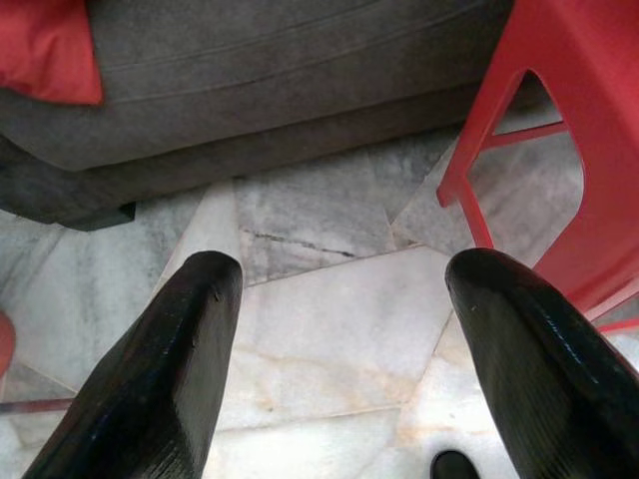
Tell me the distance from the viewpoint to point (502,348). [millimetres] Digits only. 78
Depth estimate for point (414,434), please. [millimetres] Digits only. 609
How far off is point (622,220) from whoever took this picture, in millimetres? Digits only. 291
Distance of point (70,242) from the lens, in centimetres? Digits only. 90.8
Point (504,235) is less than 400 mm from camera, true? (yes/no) No.
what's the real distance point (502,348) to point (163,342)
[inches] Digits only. 2.4
